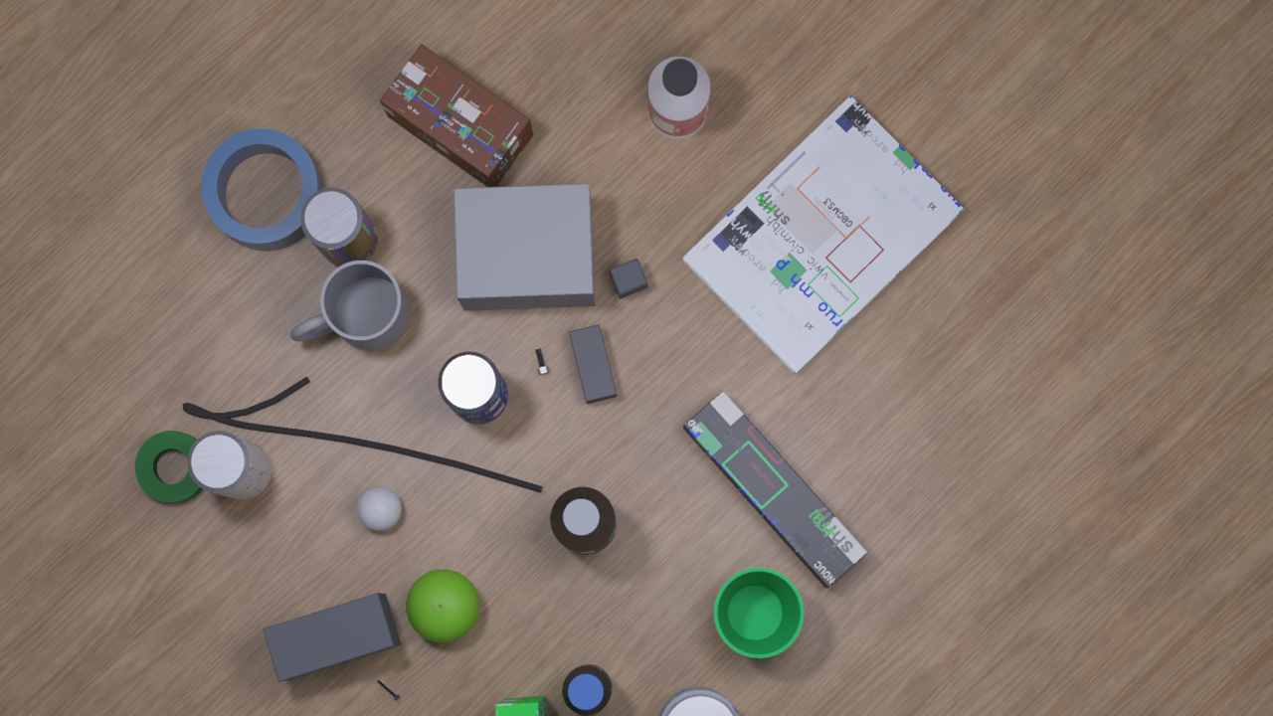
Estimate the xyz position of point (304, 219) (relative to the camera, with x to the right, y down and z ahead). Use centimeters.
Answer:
(-28.4, -11.9, 215.8)

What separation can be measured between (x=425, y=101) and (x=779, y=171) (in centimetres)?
32.5

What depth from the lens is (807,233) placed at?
227.3 cm

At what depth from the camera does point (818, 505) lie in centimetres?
222.6

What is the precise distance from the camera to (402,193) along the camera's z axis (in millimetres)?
2296

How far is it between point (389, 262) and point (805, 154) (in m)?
0.389

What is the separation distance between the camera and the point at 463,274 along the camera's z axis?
219.5 cm

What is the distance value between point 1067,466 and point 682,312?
37.3 cm

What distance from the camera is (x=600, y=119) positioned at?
2.302 meters

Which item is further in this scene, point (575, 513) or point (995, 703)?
point (995, 703)

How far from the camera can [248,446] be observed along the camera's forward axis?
2159 millimetres

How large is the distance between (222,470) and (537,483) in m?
0.294

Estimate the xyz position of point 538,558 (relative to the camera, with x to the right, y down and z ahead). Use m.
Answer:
(-0.088, 0.180, 2.262)

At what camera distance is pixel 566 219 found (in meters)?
2.199

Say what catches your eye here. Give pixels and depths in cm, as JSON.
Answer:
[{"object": "book", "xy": [822, 235], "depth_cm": 227.3}, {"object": "ball", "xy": [379, 508], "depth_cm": 222.7}]

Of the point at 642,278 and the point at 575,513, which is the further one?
the point at 642,278

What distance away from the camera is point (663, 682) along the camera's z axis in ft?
7.385
